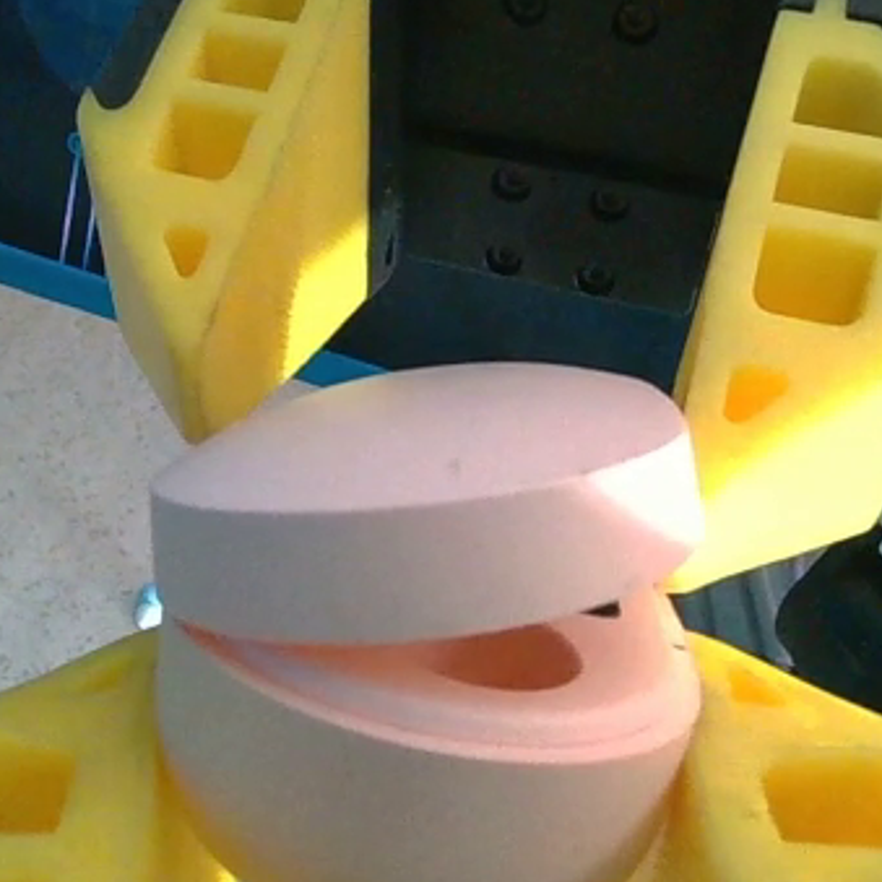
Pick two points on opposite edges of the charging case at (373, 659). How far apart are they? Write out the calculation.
Actual span: about 3.9 cm
Edges: (158, 665), (689, 652)
Span in pixels = sqrt((689 - 158)^2 + (665 - 652)^2) = 531 px
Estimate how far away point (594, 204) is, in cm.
15.9
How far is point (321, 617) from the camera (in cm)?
6.4
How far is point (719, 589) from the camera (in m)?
0.62
